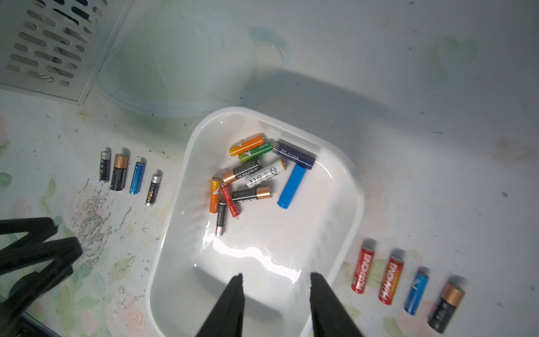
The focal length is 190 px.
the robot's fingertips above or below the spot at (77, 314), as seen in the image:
above
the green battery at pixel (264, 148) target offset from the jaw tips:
1 cm left, 1 cm up, 15 cm forward
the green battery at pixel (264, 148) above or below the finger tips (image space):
above
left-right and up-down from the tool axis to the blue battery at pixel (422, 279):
16 cm right, 10 cm down
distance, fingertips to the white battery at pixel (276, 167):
14 cm
